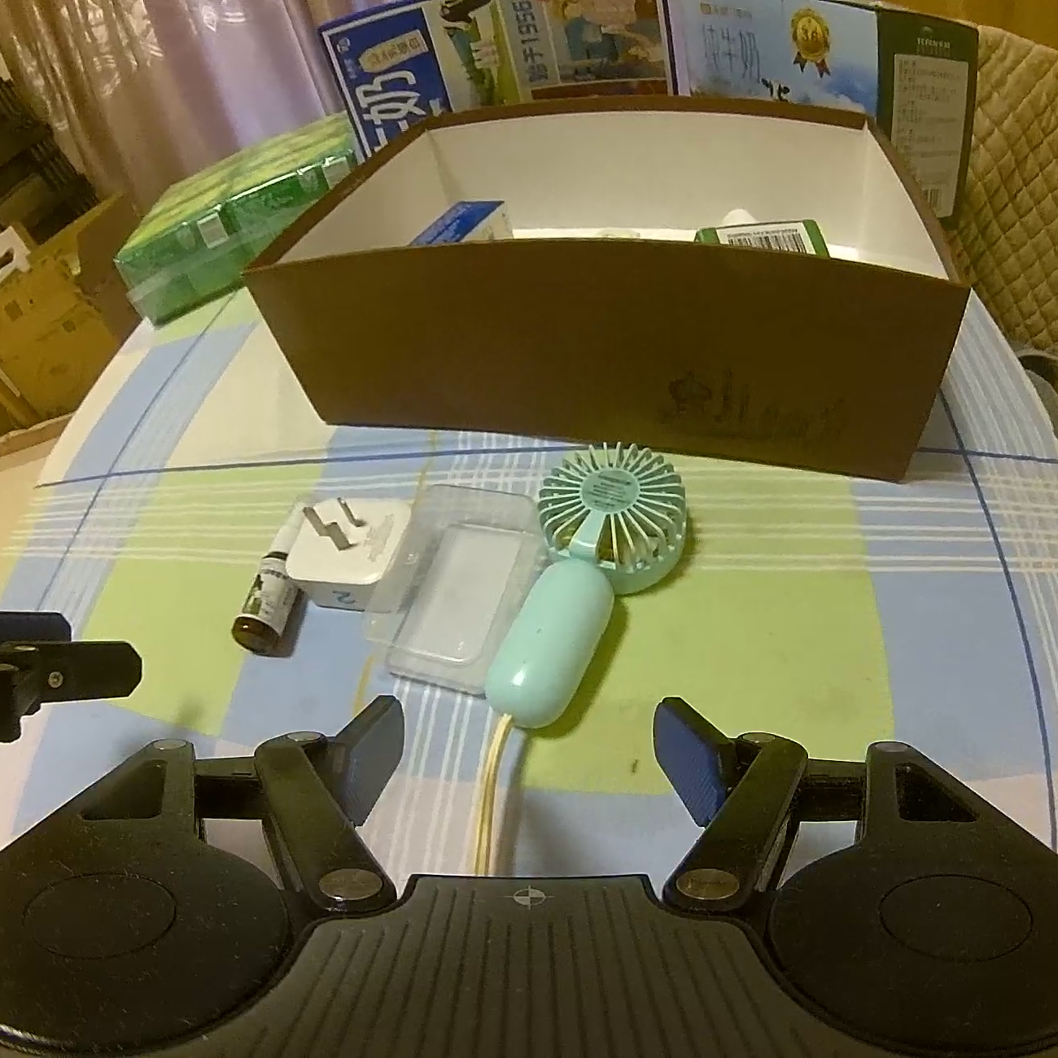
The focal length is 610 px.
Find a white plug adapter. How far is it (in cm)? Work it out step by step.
Position in the image: (347, 545)
Edges: (324, 606), (362, 499)
Size in pixels = sqrt((362 - 324)^2 + (606 - 499)^2) = 114 px
True size ≈ 5.4 cm
Distance = focal length * true size / size in pixels = 610 * 5.4 / 114 = 28.9 cm
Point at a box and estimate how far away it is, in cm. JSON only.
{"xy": [676, 347], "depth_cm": 24.3}
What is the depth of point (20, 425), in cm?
106.2
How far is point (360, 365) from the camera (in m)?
0.308
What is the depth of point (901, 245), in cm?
25.8
